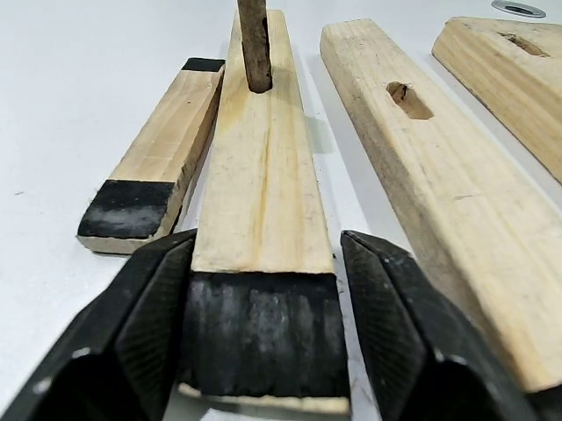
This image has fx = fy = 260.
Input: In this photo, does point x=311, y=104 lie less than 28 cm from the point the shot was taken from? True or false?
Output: True
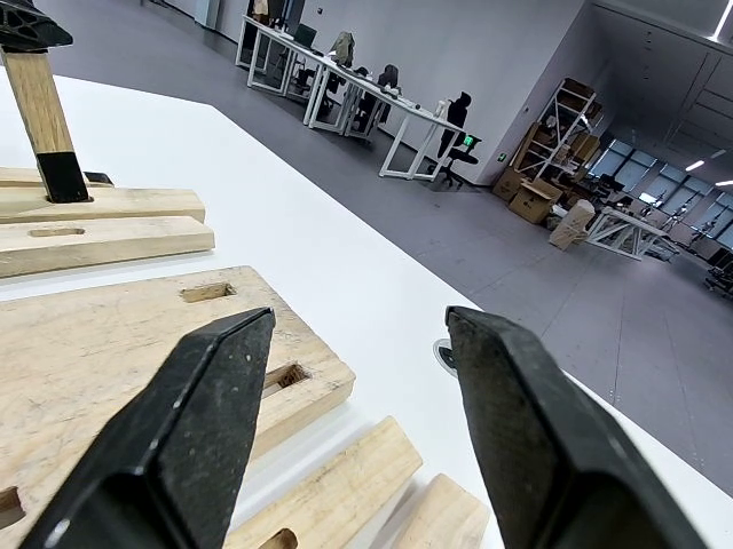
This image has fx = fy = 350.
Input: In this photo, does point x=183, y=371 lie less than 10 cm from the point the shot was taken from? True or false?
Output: True
